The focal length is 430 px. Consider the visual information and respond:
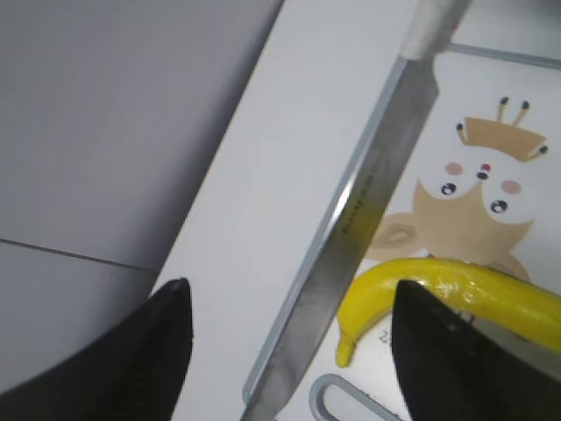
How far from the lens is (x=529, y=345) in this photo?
29.3cm

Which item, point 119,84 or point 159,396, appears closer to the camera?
point 159,396

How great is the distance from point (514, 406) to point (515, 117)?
0.326m

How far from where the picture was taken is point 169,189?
19.15 inches

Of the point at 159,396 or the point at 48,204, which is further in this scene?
the point at 48,204

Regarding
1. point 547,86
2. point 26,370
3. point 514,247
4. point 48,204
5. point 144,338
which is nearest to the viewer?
point 144,338

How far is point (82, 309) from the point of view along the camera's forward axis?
1.483 feet

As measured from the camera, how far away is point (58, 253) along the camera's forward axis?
414 millimetres

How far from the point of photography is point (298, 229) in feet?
1.330

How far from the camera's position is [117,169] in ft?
1.412

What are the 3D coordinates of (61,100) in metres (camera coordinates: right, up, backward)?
(-0.186, 0.080, -0.369)

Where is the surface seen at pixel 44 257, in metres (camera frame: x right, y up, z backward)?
(-0.219, -0.057, -0.402)

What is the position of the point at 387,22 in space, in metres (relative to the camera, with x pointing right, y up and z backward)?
(0.104, 0.169, -0.424)

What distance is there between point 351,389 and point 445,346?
0.280 meters

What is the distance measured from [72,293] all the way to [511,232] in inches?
15.85

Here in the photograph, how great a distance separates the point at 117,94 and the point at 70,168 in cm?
8.1

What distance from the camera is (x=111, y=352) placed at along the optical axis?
8.1 cm

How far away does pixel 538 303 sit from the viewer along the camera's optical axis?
270mm

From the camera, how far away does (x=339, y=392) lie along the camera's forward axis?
1.133 ft

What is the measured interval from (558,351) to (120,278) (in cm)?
40.6

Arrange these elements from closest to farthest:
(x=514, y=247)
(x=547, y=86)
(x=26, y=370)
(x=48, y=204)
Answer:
(x=514, y=247), (x=547, y=86), (x=48, y=204), (x=26, y=370)

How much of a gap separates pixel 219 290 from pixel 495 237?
0.252 meters

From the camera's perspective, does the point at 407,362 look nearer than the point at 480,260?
Yes
